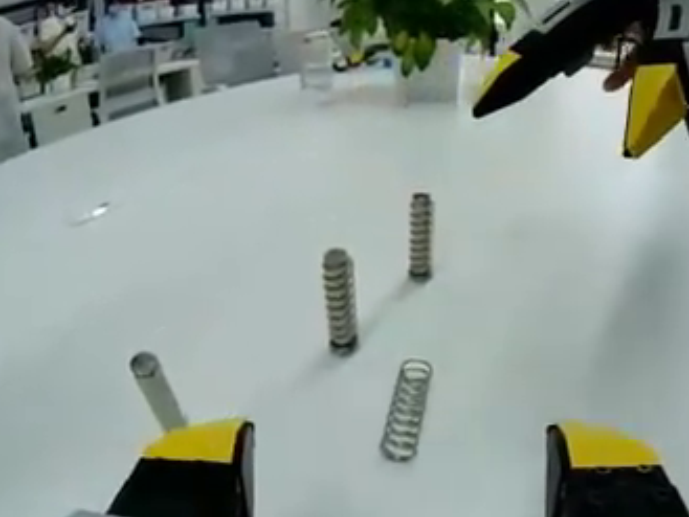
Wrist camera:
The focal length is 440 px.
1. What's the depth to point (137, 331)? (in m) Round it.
0.26 meters.
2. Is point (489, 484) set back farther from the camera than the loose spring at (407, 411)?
Nope.
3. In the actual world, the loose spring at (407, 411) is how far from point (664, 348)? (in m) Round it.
0.15 meters.
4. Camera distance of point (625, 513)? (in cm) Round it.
6 centimeters.
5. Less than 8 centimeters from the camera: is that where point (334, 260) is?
Nope.
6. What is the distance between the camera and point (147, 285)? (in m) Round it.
0.31 meters.
